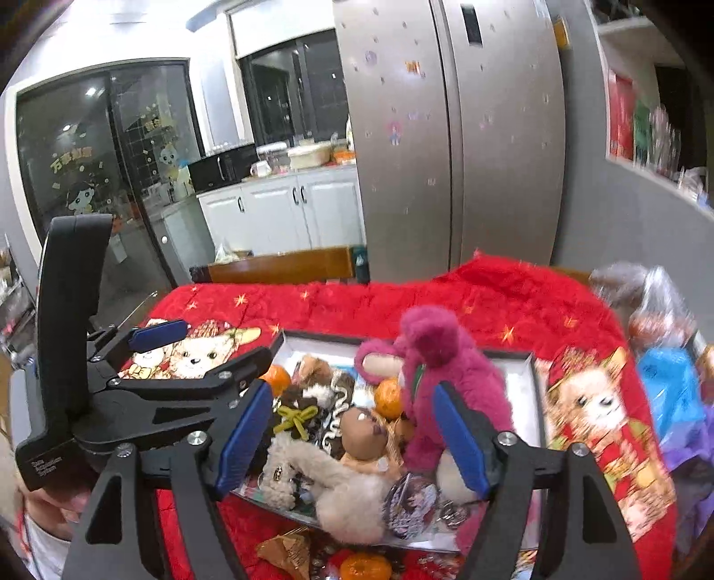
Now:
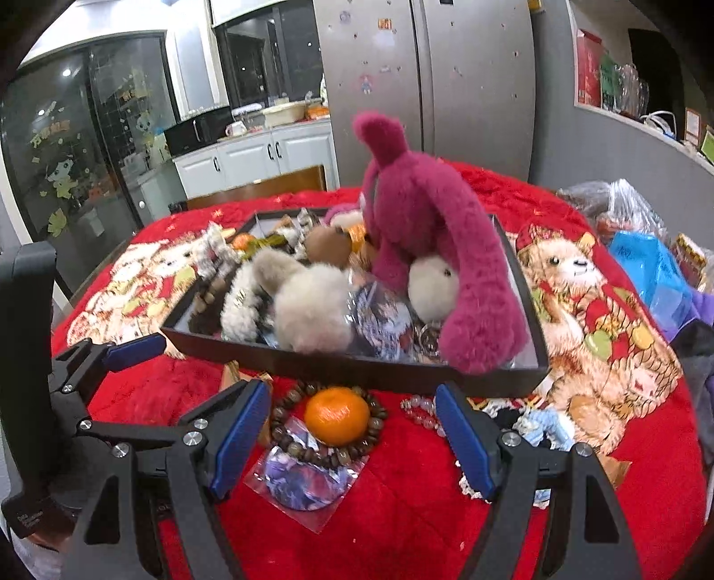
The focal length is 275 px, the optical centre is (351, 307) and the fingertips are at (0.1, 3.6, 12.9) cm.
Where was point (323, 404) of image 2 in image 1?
[354, 568]
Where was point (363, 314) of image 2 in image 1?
[395, 513]
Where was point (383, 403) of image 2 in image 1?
[404, 561]
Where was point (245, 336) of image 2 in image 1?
[285, 509]
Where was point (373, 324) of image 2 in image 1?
[402, 517]
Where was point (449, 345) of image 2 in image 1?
[467, 532]
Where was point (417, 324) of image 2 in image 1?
[441, 498]
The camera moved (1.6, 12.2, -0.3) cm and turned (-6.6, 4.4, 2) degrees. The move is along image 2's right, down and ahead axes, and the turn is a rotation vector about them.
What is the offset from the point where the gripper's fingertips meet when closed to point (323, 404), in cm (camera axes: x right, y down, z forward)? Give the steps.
Same point in image 1: (354, 568)
Lens distortion: too large to triangulate
Depth ≈ 15.8 cm
Right of the camera ≈ -1.7 cm
Down from the camera ≈ 5.8 cm
From the fingertips = (right, down, depth) - fingertips = (-1.7, 5.8, 15.8) - (0.1, 3.6, 12.9) = (-1.8, 2.2, 2.9) cm
Is that point where the fingertips would close? no
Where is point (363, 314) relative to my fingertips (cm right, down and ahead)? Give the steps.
Same point in image 1: (395, 513)
Lens distortion: too large to triangulate
Depth ≈ 17.4 cm
Right of the camera = (x - centre x) × depth / focal length = (363 - 351) × 17.4 / 275 = 0.8 cm
Down from the camera = (y - centre y) × depth / focal length = (314 - 307) × 17.4 / 275 = 0.4 cm
From the fingertips = (right, down, depth) - fingertips = (0.8, 0.4, 17.4) - (0.1, 3.6, 12.9) = (0.7, -3.2, 4.5) cm
Is that point where the fingertips would close? no
